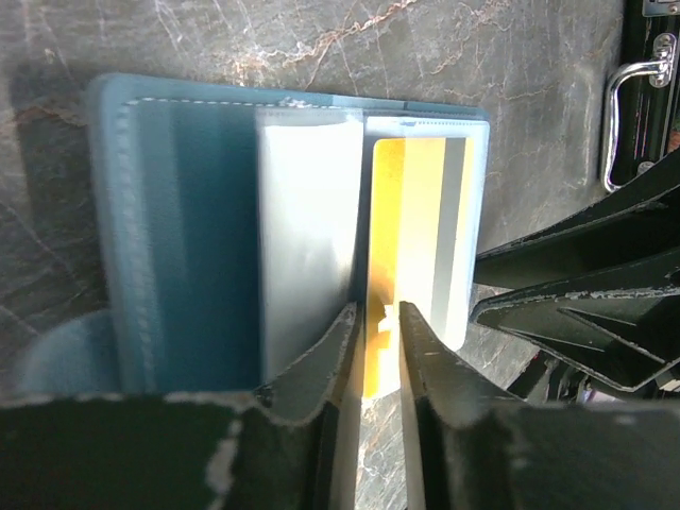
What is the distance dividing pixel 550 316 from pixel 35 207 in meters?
0.17

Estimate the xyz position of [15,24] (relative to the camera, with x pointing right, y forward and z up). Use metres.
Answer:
(-0.052, 0.079, 0.037)

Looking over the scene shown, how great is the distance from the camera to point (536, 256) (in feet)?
0.65

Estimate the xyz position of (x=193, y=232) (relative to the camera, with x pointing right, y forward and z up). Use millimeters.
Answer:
(-32, 105, 5)

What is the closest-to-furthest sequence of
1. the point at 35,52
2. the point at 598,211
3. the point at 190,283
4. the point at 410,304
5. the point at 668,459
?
the point at 668,459
the point at 35,52
the point at 190,283
the point at 410,304
the point at 598,211

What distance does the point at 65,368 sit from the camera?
9.7 centimetres

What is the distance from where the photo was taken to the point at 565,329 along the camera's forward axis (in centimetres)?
18.9

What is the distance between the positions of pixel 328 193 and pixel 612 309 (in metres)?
0.13

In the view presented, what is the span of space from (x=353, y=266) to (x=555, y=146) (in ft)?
0.64

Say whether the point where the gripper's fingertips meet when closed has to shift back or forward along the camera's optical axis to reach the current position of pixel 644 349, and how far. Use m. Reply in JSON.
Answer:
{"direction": "forward", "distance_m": 0.028}

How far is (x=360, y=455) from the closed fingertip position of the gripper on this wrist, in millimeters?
72

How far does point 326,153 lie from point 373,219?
2.8 cm

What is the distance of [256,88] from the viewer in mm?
112

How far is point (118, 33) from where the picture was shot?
0.09 m

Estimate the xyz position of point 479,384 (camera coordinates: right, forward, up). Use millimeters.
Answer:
(26, 82, -24)

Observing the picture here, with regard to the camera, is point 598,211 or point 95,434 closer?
point 95,434

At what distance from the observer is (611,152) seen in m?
0.33

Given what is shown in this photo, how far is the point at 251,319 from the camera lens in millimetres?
120

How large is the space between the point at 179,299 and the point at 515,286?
0.16 meters

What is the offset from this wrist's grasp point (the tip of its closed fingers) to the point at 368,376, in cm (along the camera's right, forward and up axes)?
(-0.4, 0.1, -2.1)

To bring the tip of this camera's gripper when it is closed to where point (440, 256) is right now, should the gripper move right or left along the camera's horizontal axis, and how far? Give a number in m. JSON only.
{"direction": "right", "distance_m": 0.022}

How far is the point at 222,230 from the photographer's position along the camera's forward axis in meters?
0.11

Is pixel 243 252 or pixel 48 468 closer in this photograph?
pixel 48 468

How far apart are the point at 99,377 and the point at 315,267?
0.176 ft

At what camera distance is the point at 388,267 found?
0.14 m

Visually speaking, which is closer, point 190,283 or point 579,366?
point 190,283

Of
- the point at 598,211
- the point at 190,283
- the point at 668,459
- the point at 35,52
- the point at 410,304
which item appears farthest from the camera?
the point at 598,211
